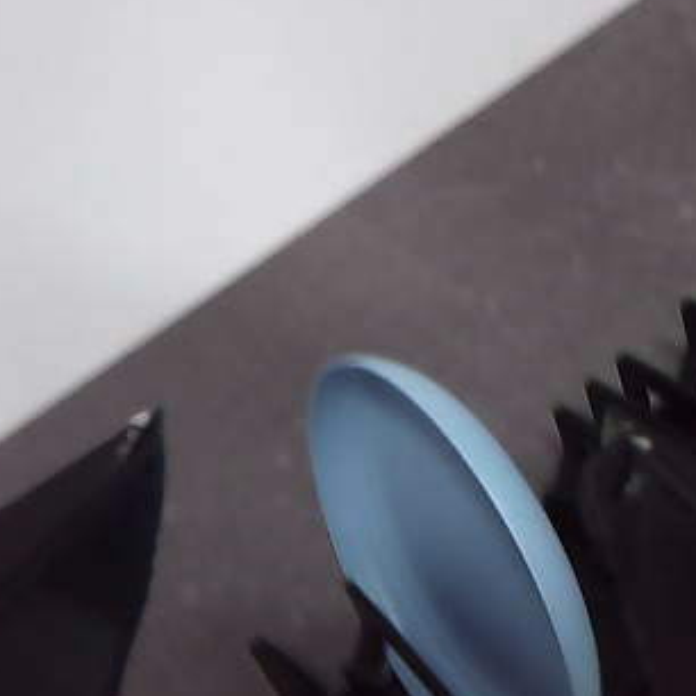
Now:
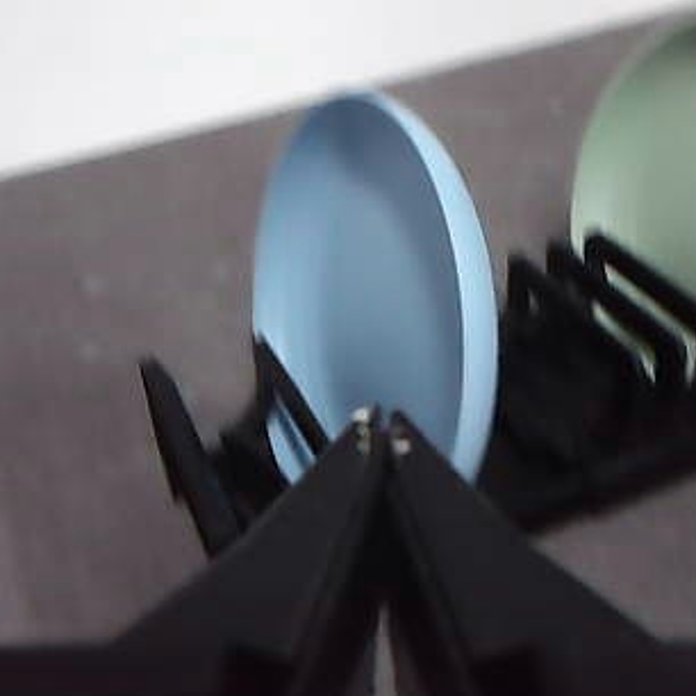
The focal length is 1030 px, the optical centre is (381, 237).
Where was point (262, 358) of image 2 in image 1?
[358, 601]
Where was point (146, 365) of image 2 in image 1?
[256, 645]
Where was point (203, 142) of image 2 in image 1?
[220, 310]
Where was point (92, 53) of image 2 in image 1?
[90, 269]
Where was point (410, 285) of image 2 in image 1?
[475, 520]
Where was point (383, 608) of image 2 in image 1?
on the gripper
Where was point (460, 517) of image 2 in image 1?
on the gripper
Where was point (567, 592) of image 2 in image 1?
on the gripper
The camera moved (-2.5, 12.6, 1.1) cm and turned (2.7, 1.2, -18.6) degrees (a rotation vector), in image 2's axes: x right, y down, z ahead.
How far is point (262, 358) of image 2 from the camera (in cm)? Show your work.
In image 1: (358, 601)
Lens distortion: small
With the camera's turn undone = (358, 601) rotated by (-2.7, -1.2, 18.6) degrees = (211, 626)
Parallax in y = 626 - 358 = 268 px
Pixels from centre = 626 - 237 = 389 px
Depth = (focal length * move down - pixels from centre * move ahead) / parallax = (1030 * 12.6 - 389 * 1.1) / 268 = (12978 - 427.9) / 268 = 12550.1 / 268 = 46.8 cm
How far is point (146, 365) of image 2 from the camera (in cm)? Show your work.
In image 1: (256, 645)
Lens distortion: small
With the camera's turn undone = (256, 645) rotated by (-2.7, -1.2, 18.6) degrees = (97, 637)
Parallax in y = 637 - 365 = 272 px
Pixels from centre = 637 - 237 = 400 px
Depth = (focal length * move down - pixels from centre * move ahead) / parallax = (1030 * 12.6 - 400 * 1.1) / 272 = (12978 - 440) / 272 = 12538 / 272 = 46.1 cm
